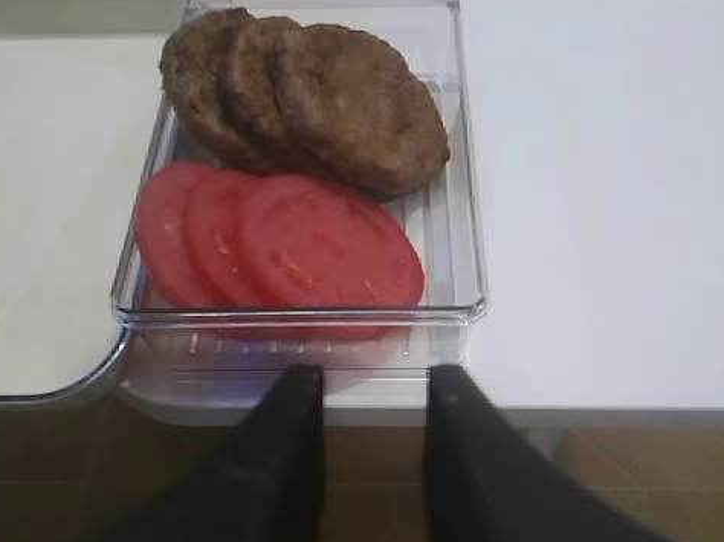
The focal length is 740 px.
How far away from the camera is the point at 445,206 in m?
0.34

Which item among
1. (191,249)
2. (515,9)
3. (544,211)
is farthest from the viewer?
(515,9)

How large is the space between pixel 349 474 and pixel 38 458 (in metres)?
0.46

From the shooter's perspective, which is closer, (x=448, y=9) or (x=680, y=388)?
(x=680, y=388)

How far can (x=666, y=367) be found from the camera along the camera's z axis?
29.8cm

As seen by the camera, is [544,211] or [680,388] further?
[544,211]

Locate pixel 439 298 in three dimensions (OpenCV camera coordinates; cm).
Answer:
(3.3, 1.2, 31.9)

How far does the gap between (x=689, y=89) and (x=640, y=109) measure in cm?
3.1

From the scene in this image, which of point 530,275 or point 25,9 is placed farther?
point 25,9

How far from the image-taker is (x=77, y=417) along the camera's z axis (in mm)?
1172

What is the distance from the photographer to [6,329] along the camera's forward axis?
1.044 feet

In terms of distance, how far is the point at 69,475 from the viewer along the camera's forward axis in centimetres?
111.6

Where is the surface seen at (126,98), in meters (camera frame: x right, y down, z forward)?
(-0.125, -0.092, 0.401)

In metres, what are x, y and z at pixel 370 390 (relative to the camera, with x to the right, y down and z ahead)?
(0.003, 0.047, 0.292)

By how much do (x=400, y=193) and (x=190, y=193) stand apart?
0.09m

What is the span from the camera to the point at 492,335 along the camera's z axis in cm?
30.8

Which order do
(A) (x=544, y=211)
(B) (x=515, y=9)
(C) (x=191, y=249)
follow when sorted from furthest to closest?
(B) (x=515, y=9)
(A) (x=544, y=211)
(C) (x=191, y=249)

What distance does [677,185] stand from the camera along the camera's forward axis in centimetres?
35.1

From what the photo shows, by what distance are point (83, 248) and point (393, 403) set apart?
6.35 inches

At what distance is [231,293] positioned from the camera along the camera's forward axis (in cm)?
28.2

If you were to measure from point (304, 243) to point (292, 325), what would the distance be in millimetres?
42

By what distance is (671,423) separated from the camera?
296 mm

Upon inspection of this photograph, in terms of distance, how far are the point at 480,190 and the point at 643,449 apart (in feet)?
2.89
